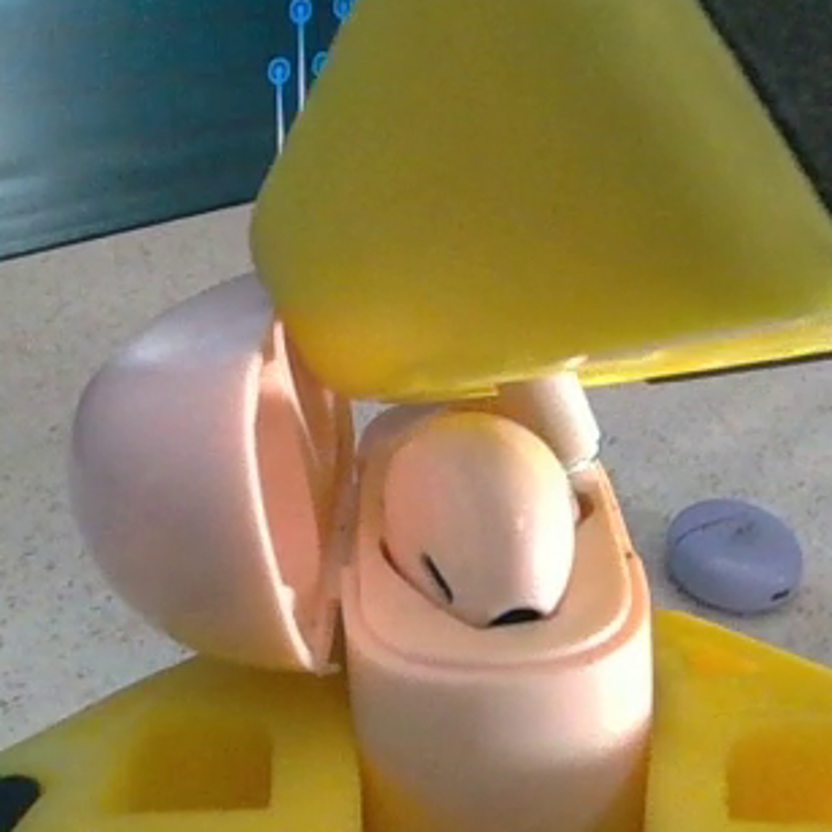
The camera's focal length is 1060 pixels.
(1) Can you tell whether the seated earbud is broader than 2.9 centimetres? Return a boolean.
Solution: False
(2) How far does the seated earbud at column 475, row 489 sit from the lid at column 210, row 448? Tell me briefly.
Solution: They're about 1.7 centimetres apart.
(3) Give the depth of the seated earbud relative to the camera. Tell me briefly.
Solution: The seated earbud sits about 6.7 centimetres away.
